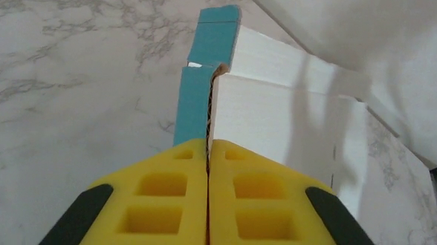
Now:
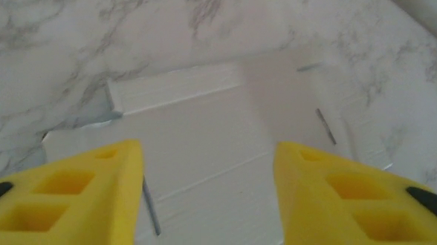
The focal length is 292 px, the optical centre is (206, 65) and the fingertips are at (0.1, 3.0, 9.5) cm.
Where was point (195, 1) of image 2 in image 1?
[146, 39]
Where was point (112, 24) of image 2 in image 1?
[54, 39]
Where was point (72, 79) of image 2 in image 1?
out of view
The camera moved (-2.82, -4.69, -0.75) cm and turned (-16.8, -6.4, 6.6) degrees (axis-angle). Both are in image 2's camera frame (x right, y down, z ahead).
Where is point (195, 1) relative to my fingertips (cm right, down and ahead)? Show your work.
Match in image 1: (146, 39)
Lens distortion: small
With the camera's turn undone = (146, 39) rotated by (16.8, 6.4, -6.6) degrees = (169, -45)
Shift in y = -45 - 1 = -46 px
Pixels from centre = -45 - 65 = -110 px
Depth = (focal length * move down - pixels from centre * move ahead) / shift = (292 * (-4.69) - (-110) * (-0.75)) / (-46) = (-1369.48 - 82.5) / (-46) = -1451.98 / (-46) = 31.6 cm
Right of the camera = (x - centre x) * depth / focal length = (195 - 206) * 31.6 / 292 = -1.2 cm
Down from the camera = (y - centre y) * depth / focal length = (1 - 65) * 31.6 / 292 = -6.9 cm
Offset = (right, down, depth) - fingertips = (-1.2, -6.9, 31.6) - (0.1, 3.0, 9.5) = (-1.3, -9.9, 22.1) cm
Would closing now pinch that exact spot? no
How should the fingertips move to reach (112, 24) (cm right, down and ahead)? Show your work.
Match in image 1: (54, 39)
Lens distortion: small
With the camera's turn undone = (54, 39) rotated by (16.8, 6.4, -6.6) degrees = (79, -32)
Shift in y = -32 - 24 = -56 px
Pixels from centre = -32 - 65 = -97 px
Depth = (focal length * move down - pixels from centre * move ahead) / shift = (292 * (-4.69) - (-97) * (-0.75)) / (-56) = (-1369.48 - 72.75) / (-56) = -1442.23 / (-56) = 25.8 cm
Right of the camera = (x - centre x) * depth / focal length = (112 - 206) * 25.8 / 292 = -8.3 cm
Down from the camera = (y - centre y) * depth / focal length = (24 - 65) * 25.8 / 292 = -3.6 cm
Offset = (right, down, depth) - fingertips = (-8.3, -3.6, 25.8) - (0.1, 3.0, 9.5) = (-8.4, -6.6, 16.3) cm
Would closing now pinch that exact spot? no
